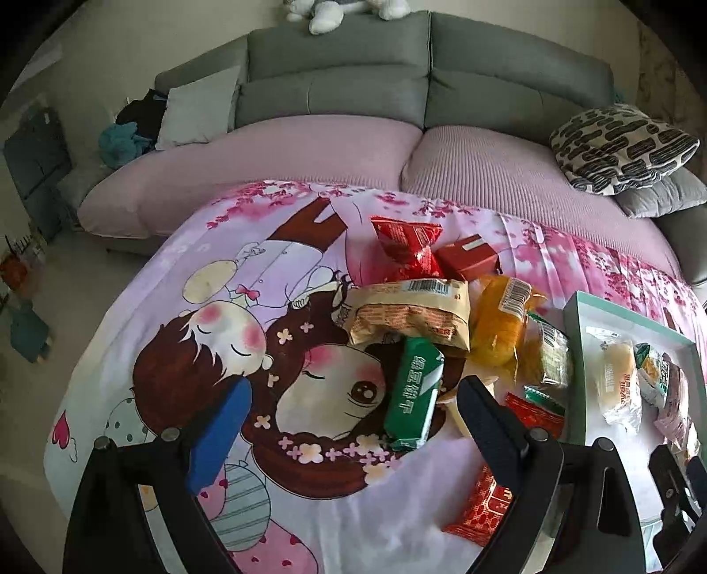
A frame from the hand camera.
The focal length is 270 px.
1. From where the camera sits, does the tan bag located at (409, 316) lie nearer than the red bag located at (409, 250)? (Y/N)
Y.
2. I'm trying to figure out if the orange packet located at (502, 325) or the flat red packet located at (484, 508) is closer to the camera. Which?
The flat red packet.
3. Depth reading at the green packet located at (413, 393)? Answer in mm.
Approximately 152 millimeters.
4. Based on this photo, what's the distance between the green packet located at (413, 393) and the tan bag located at (409, 316)? Answer in mm.
Approximately 57 millimeters.
5. How far back from the lens is pixel (165, 373)? Answer in mm.
Approximately 196 millimeters.
6. Camera-to-pixel (438, 102) range? Answer in mm.
Approximately 681 millimeters.
7. Determine whether the red box located at (469, 256) is positioned at a distance of less than 100 millimeters from the camera. (Y/N)
N.
